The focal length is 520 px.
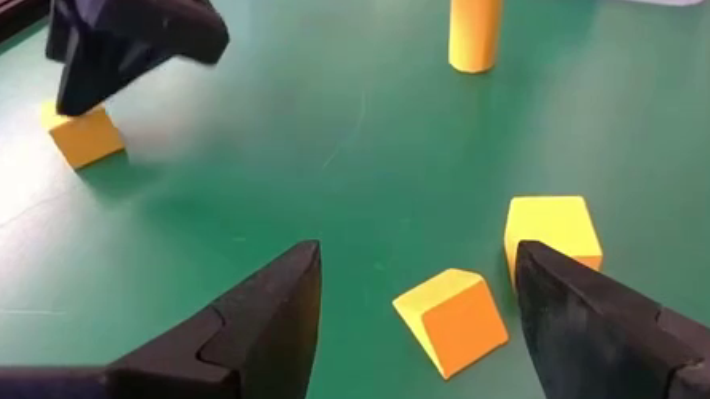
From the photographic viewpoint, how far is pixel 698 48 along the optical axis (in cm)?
32.0

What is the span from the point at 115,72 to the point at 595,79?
271 mm

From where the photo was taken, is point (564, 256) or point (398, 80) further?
point (398, 80)

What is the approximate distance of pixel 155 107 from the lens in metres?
0.333

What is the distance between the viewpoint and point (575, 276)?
0.086 metres

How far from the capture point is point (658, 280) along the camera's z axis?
8.44 inches

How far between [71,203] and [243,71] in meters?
0.136

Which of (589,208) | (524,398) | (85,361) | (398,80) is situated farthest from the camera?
(398,80)

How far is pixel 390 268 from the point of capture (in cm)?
23.3

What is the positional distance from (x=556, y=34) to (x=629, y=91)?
73mm

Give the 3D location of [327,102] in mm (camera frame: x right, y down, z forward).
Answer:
(-16, -60, 318)

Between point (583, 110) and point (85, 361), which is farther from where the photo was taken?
point (583, 110)

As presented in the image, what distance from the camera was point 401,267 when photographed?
233 mm

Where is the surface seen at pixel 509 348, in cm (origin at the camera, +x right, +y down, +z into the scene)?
(6.1, 5.8, 20.2)

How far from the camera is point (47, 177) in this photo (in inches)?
11.69

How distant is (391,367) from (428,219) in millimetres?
76

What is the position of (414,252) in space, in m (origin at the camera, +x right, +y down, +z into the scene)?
(0.027, 0.024, 0.237)

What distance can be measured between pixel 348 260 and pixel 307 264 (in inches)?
5.79

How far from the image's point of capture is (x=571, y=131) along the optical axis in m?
0.280

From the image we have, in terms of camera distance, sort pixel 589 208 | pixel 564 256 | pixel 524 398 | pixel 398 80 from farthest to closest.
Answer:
pixel 398 80
pixel 589 208
pixel 524 398
pixel 564 256

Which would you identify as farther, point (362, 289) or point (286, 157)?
point (286, 157)

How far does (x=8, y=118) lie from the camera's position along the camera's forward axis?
34.0 cm

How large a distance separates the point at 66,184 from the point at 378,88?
0.617 ft
